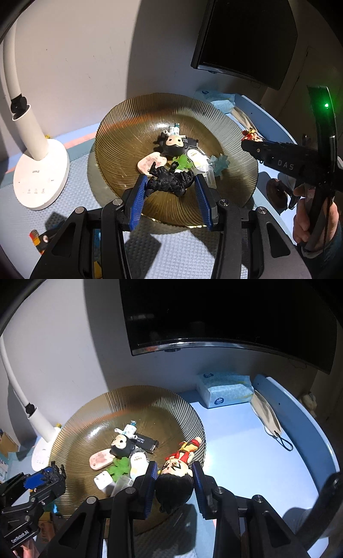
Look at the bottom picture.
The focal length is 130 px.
(1) Quick one: depth of the blue tissue pack at (222,390) in meters? Round it. Number only.
Solution: 0.28
(2) Depth-wise, which is further back, the face mask at (265,416) or the black stick at (146,442)?
Solution: face mask
(3) Can you tell how far point (97,438) is from the camera in meters? Round it. Number only.
Solution: 0.25
(4) depth of point (206,490)
[meters] Round it. Number only.
Solution: 0.08
(5) What's nearer the camera in this picture, point (124,377) or point (230,529)?
Solution: point (230,529)
(6) How much is the distance from the black stick at (146,442) to the face mask at (265,416) in meters? Round it. Number only.
Solution: 0.29
